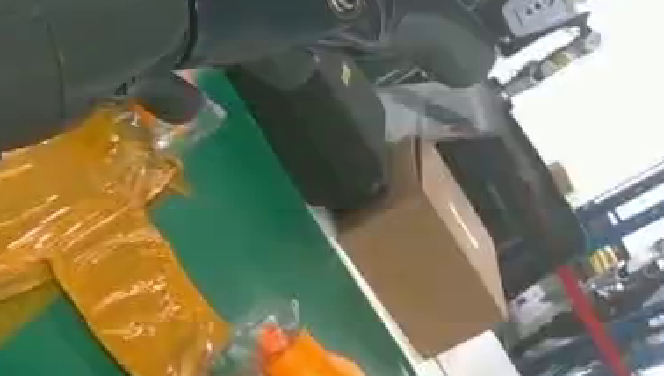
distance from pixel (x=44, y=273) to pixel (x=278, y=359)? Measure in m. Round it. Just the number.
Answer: 0.17
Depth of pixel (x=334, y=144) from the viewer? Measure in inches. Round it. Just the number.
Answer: 34
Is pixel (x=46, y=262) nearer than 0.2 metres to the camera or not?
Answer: No.
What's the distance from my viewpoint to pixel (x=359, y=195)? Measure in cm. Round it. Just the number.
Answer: 89
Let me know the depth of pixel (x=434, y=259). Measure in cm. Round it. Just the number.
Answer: 88
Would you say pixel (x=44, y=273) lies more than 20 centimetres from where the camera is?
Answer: Yes.
